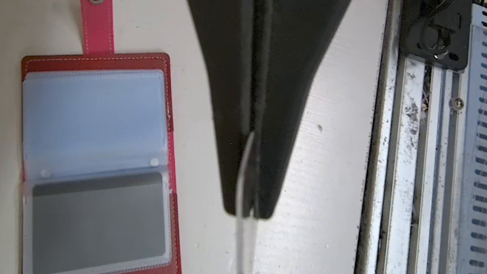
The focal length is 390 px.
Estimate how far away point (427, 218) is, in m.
0.337
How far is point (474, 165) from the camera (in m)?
0.358
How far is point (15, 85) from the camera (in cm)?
27.3
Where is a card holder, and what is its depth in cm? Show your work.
Pixel: (101, 224)
Edges: (22, 147), (172, 138)
Span in pixels = √((172 - 22)² + (147 - 138)²) = 150 px
Real span ≈ 10.2 cm
Depth = focal length × real span / span in pixels = 390 × 10.2 / 150 = 26.5 cm
